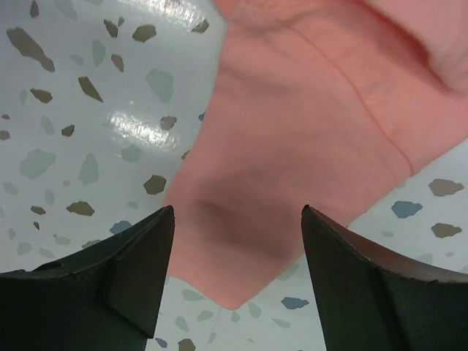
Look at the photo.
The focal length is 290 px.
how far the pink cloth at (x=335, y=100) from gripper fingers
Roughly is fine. 81 mm
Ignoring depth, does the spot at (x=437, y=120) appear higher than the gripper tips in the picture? yes
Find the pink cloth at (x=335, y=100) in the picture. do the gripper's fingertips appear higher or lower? lower
